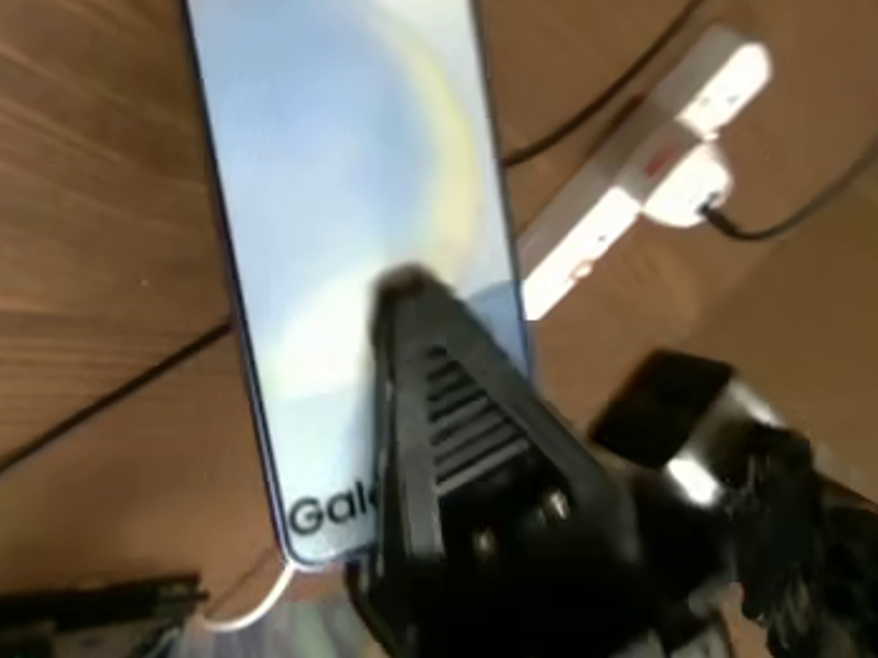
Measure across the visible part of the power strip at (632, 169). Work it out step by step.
True span ≈ 6.6 cm
Edges: (601, 141), (690, 223)
Apparent span = √((690 − 601)² + (223 − 141)²) = 121 px
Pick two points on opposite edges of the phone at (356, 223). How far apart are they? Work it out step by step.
True span ≈ 7.2 cm
Edges: (227, 244), (503, 200)
Apparent span = √((503 − 227)² + (244 − 200)²) = 279 px
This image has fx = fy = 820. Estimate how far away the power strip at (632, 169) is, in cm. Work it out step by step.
Distance = focal length × true span ÷ apparent span = 820 × 6.6 ÷ 121 = 44.7 cm
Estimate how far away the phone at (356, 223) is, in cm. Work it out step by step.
Distance = focal length × true span ÷ apparent span = 820 × 7.2 ÷ 279 = 21.2 cm
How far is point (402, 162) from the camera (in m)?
0.202
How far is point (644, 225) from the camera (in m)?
0.576
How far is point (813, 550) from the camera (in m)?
0.085
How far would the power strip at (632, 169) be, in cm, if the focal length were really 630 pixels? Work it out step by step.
Distance = focal length × true span ÷ apparent span = 630 × 6.6 ÷ 121 = 34.4 cm
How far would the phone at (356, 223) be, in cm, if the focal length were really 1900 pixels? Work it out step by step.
Distance = focal length × true span ÷ apparent span = 1900 × 7.2 ÷ 279 = 49.0 cm
